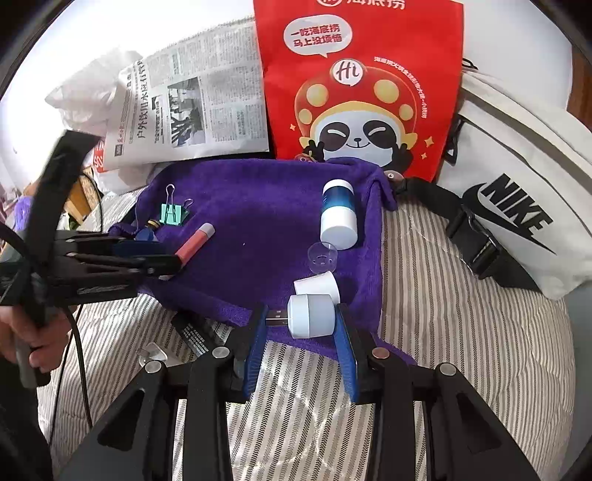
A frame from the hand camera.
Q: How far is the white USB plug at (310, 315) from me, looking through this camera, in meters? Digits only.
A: 0.107
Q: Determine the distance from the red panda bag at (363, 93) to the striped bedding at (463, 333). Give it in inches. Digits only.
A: 10.5
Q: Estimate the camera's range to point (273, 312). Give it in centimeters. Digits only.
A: 11.5
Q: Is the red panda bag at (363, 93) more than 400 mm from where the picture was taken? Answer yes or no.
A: no
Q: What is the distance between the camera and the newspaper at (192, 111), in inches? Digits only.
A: 10.0
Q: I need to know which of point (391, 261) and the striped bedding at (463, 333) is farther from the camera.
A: point (391, 261)
